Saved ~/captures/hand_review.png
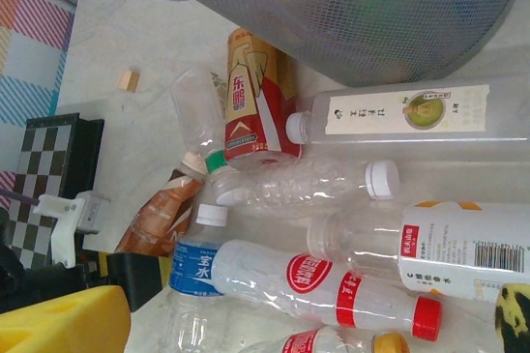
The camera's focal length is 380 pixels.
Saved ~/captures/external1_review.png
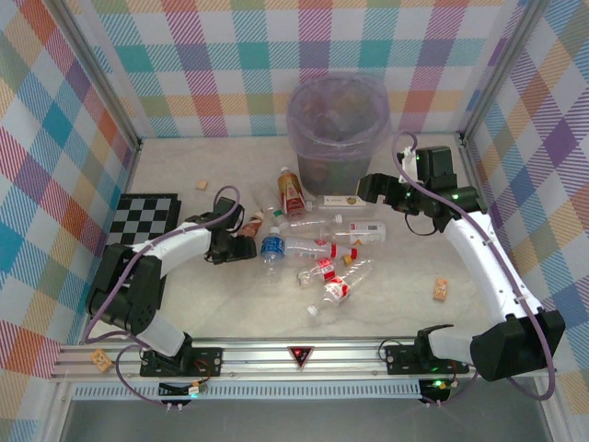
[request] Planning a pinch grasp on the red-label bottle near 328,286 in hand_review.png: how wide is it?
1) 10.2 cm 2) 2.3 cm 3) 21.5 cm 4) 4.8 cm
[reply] 4
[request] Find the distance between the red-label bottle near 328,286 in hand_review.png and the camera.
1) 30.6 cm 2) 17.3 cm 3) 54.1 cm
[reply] 1
